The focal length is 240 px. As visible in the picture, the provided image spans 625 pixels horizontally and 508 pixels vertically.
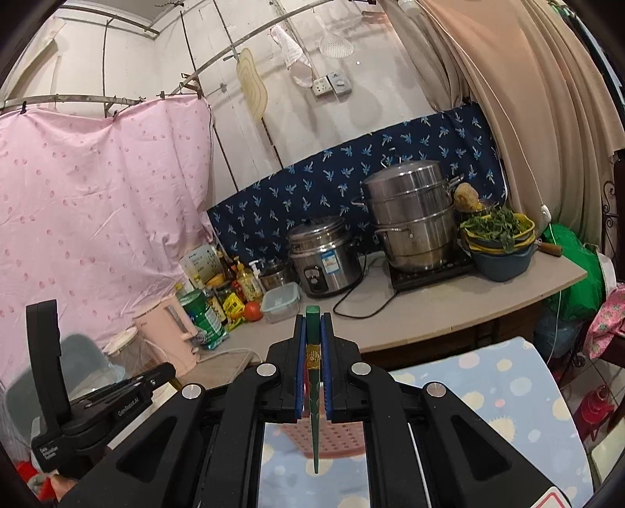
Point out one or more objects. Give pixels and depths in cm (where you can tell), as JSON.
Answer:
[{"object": "pink basket", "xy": [328, 434], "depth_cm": 30.9}, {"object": "green chopstick", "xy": [314, 390]}]

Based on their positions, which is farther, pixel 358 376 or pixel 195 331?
pixel 195 331

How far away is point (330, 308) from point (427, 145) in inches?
31.01

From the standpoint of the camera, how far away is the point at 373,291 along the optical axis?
0.821 m

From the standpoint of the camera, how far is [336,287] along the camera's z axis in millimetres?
871

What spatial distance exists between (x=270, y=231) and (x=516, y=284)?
3.521 feet

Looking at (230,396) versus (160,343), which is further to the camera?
(160,343)

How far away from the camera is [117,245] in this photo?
66.7cm

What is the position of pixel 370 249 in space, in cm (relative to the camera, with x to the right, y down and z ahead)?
(26.7, -6.5, 113.5)

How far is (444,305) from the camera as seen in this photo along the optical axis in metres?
0.586

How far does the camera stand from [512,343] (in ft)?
1.248

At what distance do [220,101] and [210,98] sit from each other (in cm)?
7.5

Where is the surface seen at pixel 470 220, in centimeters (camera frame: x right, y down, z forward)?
(47.9, -12.8, 62.1)

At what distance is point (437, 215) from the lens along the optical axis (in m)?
0.621

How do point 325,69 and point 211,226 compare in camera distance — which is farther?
point 211,226

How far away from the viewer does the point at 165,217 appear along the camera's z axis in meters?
0.941

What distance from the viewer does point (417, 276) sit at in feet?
2.319

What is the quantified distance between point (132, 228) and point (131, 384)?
883 mm
